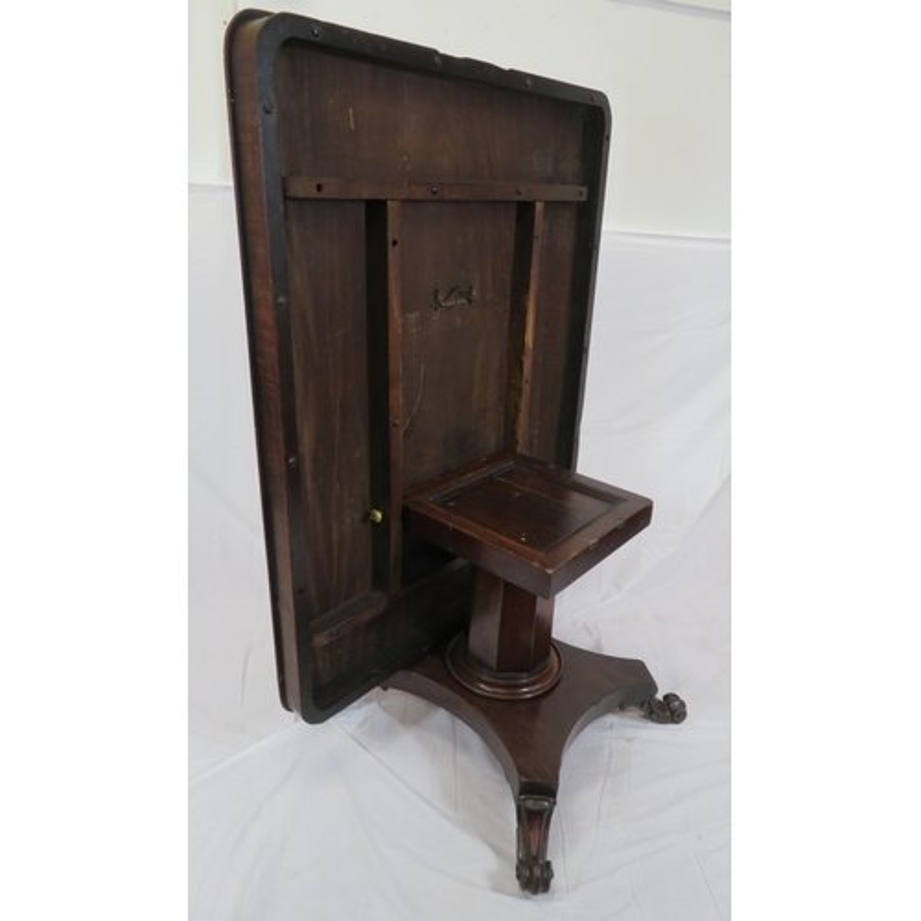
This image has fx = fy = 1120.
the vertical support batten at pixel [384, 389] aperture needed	5cm
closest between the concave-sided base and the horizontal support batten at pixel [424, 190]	the horizontal support batten
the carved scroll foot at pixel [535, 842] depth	215cm
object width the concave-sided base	56cm
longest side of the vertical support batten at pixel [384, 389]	72cm
